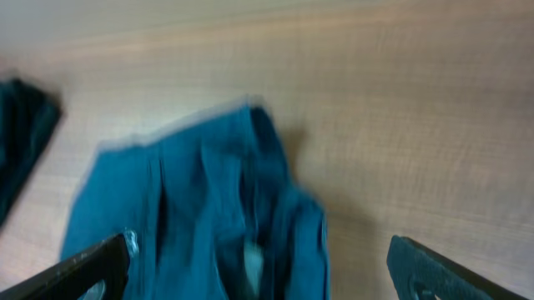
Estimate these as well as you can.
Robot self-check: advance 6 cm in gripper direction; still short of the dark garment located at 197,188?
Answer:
yes
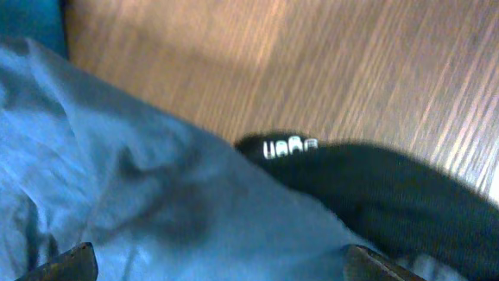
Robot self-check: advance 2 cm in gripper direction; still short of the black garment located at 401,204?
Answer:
yes
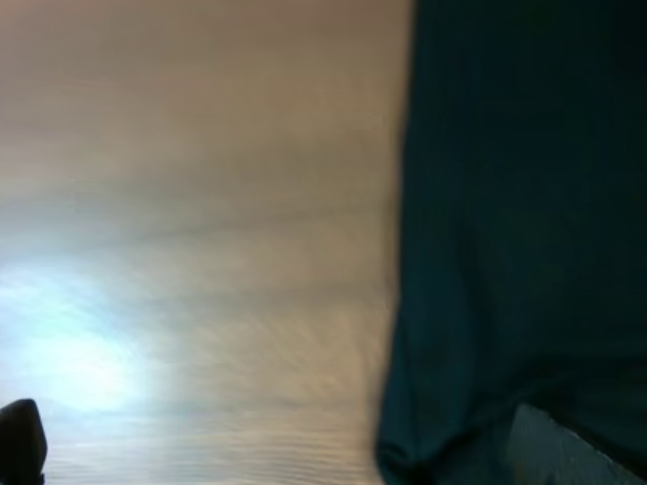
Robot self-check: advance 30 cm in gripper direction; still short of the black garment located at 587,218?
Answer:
no
